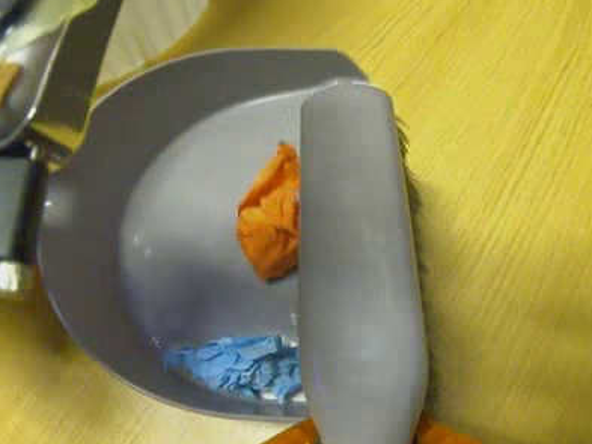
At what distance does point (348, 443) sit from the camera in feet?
0.359

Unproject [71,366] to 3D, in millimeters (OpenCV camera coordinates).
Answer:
(-136, 96, 257)

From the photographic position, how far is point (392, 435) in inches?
4.29

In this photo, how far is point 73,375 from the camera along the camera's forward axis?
25.5 centimetres

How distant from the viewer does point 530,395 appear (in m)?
0.211

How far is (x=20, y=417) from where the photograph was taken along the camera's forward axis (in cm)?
24.8

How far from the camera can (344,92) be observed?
0.156 m

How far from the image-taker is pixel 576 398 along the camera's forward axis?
206mm

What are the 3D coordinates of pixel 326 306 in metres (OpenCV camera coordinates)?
(0.008, 0.025, 0.127)

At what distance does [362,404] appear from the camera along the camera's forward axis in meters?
0.113

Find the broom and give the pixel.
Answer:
[362, 295]
